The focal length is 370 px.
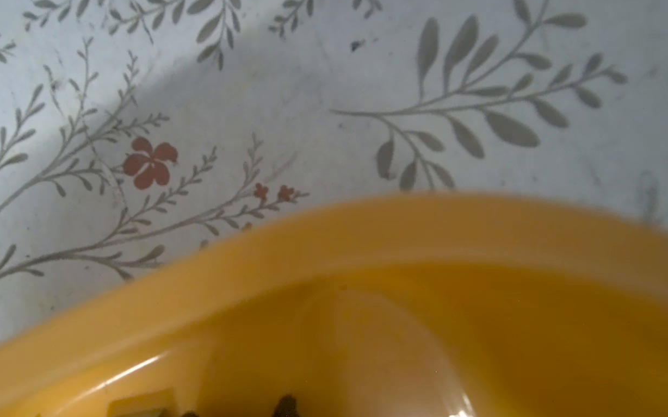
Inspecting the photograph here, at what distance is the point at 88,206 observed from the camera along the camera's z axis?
0.090m

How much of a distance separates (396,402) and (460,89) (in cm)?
7.7

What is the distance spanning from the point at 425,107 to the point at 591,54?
0.040 m

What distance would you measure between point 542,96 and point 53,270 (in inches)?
5.37

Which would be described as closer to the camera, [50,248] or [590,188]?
[50,248]

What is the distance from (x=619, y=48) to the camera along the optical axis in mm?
110

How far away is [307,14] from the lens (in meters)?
0.100

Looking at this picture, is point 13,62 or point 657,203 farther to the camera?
point 657,203

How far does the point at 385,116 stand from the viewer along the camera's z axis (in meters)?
0.102

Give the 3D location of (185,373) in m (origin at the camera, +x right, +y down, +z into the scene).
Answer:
(-0.040, 0.042, 0.091)

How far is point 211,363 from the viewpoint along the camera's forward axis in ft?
0.302

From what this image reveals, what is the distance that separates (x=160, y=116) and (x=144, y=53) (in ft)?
0.056

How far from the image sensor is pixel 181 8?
0.095 meters

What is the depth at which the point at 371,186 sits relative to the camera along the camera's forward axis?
0.102 meters

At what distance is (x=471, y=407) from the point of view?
0.331 ft

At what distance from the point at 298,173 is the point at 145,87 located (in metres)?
0.048

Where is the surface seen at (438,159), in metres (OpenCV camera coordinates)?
(0.025, -0.012, 0.104)

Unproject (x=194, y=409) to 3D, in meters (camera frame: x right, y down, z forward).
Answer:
(-0.037, 0.051, 0.091)

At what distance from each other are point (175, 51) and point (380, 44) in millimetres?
54

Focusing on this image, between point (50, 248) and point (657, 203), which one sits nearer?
point (50, 248)

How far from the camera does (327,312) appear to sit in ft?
0.315
